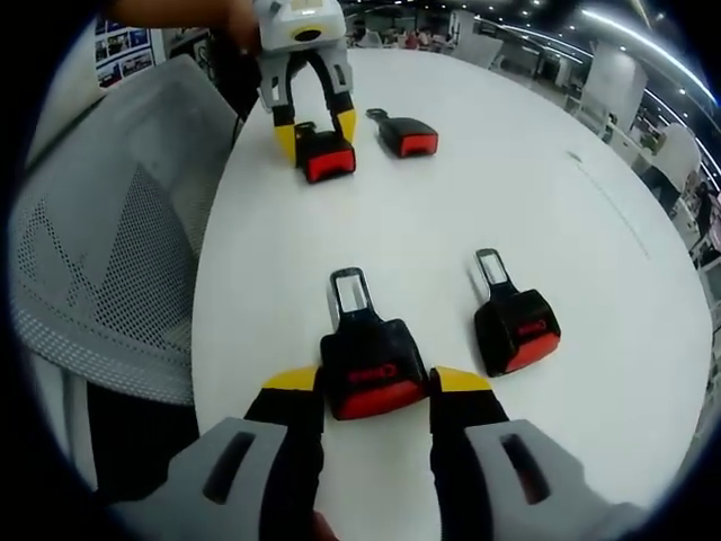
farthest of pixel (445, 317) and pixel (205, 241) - pixel (205, 241)
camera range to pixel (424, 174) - 24 cm
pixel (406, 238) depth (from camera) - 19 cm
